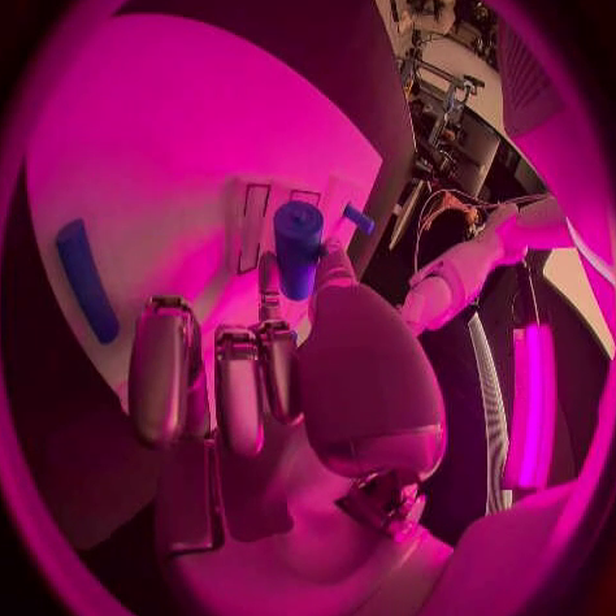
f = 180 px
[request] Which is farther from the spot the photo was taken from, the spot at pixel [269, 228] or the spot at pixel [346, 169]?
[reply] the spot at pixel [346, 169]
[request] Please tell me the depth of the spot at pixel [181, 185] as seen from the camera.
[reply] 68 millimetres
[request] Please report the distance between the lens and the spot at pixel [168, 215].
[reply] 70 millimetres
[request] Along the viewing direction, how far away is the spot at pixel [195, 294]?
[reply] 111 millimetres
